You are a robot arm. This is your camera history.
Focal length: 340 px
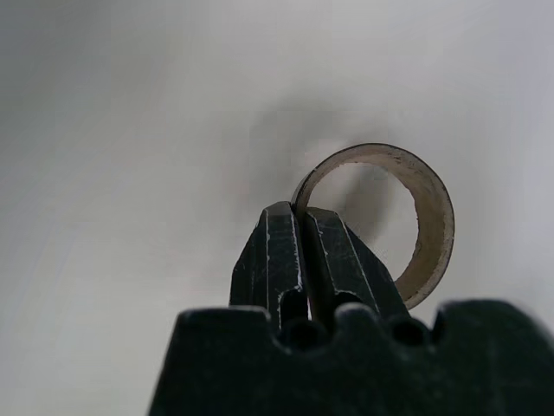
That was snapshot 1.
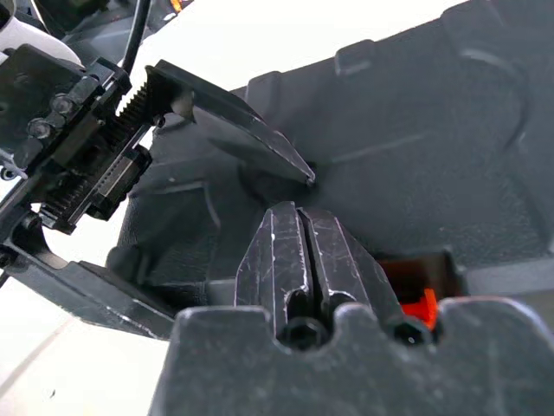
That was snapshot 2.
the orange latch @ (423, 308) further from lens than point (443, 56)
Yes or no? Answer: no
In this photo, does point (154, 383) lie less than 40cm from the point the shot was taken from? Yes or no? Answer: yes
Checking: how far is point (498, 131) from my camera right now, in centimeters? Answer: 11.1cm
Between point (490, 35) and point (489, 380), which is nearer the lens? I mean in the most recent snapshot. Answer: point (489, 380)
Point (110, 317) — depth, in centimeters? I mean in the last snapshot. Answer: 10.6cm
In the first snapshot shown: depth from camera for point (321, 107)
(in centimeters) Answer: 11.9cm
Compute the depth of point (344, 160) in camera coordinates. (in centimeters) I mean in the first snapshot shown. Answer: 11.4cm
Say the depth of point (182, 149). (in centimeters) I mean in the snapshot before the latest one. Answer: 11.3cm
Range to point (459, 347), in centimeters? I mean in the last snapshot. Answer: 4.6cm
